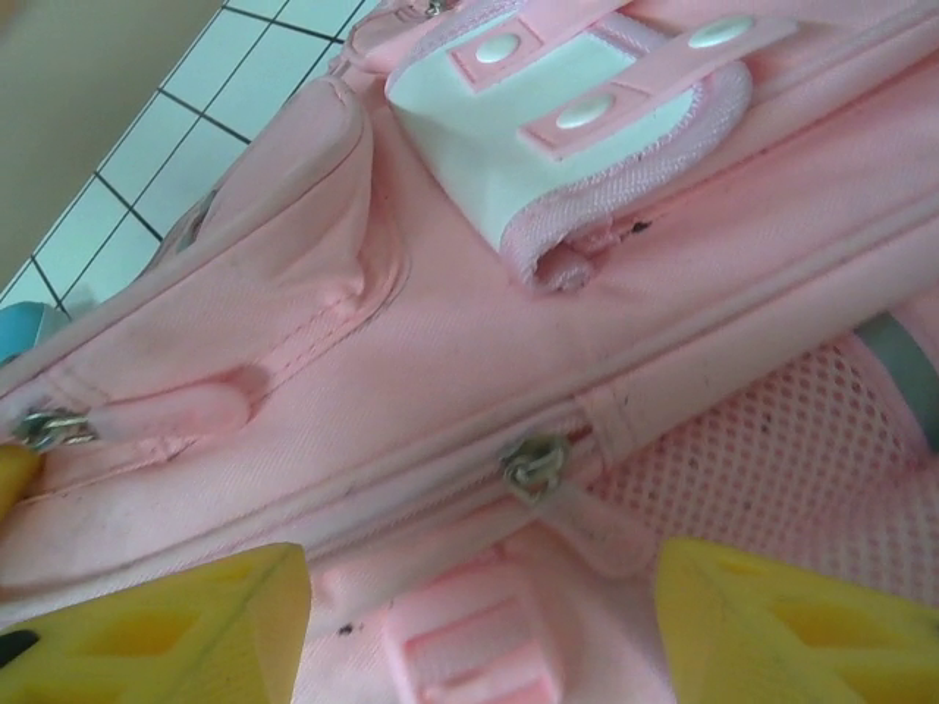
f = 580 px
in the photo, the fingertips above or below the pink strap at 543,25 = below
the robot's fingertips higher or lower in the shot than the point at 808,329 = lower
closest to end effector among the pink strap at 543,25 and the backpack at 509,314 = the backpack
